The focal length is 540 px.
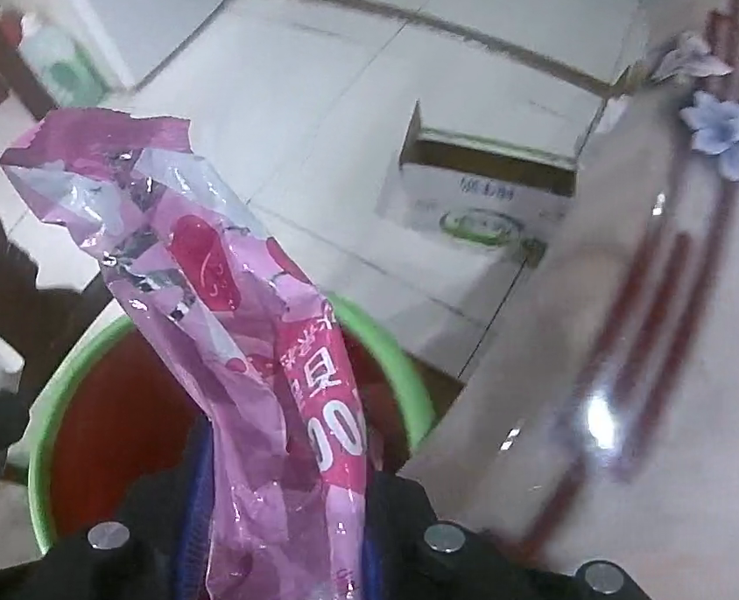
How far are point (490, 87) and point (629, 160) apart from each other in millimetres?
1107

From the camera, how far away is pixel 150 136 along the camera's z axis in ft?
0.348

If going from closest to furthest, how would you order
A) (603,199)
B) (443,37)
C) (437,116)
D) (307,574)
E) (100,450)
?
(307,574) → (603,199) → (100,450) → (437,116) → (443,37)

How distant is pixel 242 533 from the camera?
101mm

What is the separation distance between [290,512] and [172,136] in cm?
8.3

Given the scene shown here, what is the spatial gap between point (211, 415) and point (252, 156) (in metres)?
1.209

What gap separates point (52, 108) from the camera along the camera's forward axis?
1.285 feet

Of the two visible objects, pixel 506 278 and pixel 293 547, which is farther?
pixel 506 278

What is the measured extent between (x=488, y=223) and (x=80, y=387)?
84.4cm

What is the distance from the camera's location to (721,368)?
0.670 ft

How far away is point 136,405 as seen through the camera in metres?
0.354

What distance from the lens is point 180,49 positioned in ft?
4.772

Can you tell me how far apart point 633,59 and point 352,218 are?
0.957 meters

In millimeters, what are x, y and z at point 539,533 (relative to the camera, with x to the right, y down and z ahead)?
(68, 88, 185)

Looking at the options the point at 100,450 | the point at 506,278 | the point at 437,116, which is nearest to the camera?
the point at 100,450

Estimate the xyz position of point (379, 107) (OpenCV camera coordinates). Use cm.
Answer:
(3.6, -46.8, 125.6)

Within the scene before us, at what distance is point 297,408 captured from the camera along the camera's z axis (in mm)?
101

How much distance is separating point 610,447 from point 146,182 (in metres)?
0.191

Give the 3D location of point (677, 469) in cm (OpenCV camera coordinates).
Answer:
(13.1, 6.8, 18.9)

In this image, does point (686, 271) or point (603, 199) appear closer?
point (686, 271)

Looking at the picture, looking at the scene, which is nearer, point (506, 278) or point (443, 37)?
point (506, 278)

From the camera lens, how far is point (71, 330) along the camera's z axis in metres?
0.532

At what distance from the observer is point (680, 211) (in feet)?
0.780
